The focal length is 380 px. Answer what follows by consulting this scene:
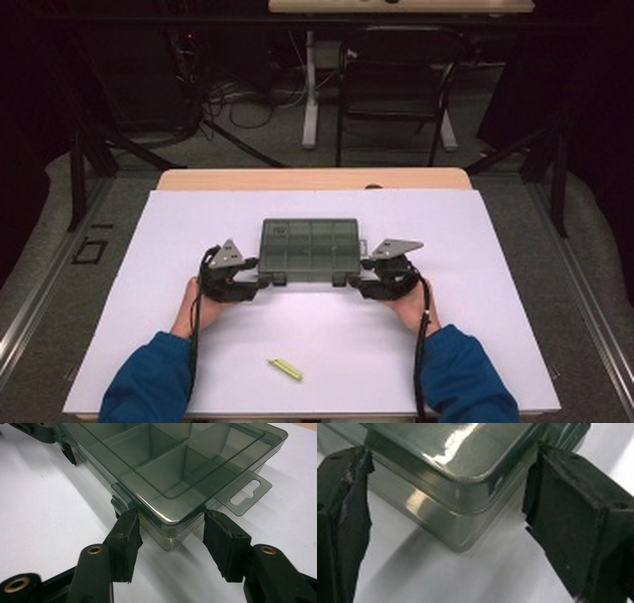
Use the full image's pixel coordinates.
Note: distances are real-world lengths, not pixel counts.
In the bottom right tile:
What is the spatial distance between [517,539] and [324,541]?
0.241 ft

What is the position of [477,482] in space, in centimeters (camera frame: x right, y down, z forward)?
(0.0, -0.6, 7.8)

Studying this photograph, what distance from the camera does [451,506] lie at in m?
0.084

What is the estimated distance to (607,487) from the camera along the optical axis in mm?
79

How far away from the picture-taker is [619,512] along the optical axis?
7.2 cm

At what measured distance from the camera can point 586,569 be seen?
0.079 meters

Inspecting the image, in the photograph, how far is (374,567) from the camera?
0.119 m

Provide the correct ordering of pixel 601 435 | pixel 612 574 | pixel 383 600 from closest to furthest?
pixel 612 574, pixel 383 600, pixel 601 435

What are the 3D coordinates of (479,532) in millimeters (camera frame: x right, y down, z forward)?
(1, 6, 111)

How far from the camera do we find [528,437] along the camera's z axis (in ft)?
0.286

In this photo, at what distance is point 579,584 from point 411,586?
0.055 m

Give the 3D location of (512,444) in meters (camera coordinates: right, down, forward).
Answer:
(0.008, -0.015, 0.084)

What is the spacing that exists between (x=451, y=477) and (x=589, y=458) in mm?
85

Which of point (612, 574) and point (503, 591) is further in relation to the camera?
point (503, 591)

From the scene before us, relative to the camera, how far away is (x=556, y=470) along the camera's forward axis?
86 millimetres

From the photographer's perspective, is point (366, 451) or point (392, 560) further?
point (392, 560)

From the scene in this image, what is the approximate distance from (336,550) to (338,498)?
1.0 cm

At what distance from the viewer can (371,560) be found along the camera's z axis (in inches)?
4.74

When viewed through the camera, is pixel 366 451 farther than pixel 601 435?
No

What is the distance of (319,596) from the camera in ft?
0.239

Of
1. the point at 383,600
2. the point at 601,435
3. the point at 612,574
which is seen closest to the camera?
the point at 612,574

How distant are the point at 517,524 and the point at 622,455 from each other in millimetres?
53
